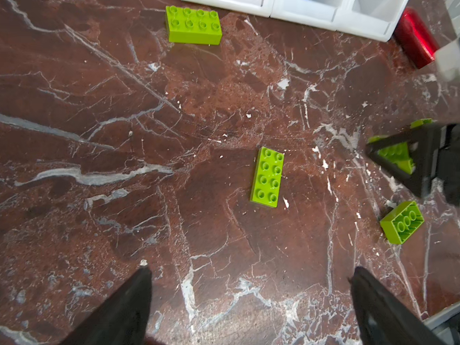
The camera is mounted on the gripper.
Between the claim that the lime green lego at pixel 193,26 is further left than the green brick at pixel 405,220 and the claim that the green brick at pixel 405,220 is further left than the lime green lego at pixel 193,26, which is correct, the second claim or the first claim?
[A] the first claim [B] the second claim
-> A
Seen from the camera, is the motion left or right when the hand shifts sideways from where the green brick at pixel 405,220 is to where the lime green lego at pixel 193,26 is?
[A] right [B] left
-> B
